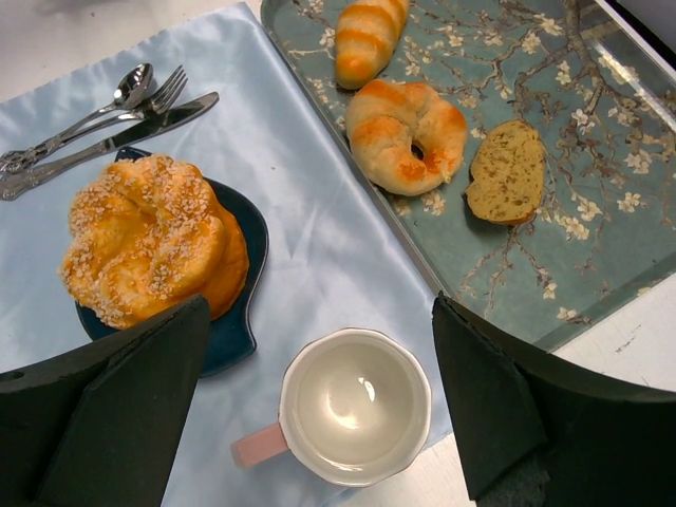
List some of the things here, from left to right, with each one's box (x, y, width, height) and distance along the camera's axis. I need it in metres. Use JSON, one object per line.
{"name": "silver knife", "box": [0, 92, 220, 109], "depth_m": 0.386}
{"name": "light blue satin cloth", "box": [0, 4, 451, 503], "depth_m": 0.359}
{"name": "silver spoon", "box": [0, 63, 153, 111], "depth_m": 0.402}
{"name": "silver fork", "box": [0, 65, 188, 112], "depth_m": 0.409}
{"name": "round bread roll", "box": [59, 155, 189, 175], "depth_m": 0.299}
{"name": "dark blue plate", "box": [76, 148, 192, 229], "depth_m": 0.319}
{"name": "white mug", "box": [231, 328, 200, 159], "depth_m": 0.319}
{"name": "green floral tray", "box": [262, 0, 414, 350], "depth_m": 0.362}
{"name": "croissant", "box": [335, 0, 74, 90], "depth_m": 0.384}
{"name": "round bread roll", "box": [345, 79, 123, 117], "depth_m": 0.346}
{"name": "brown bread slice", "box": [466, 120, 78, 105], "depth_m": 0.350}

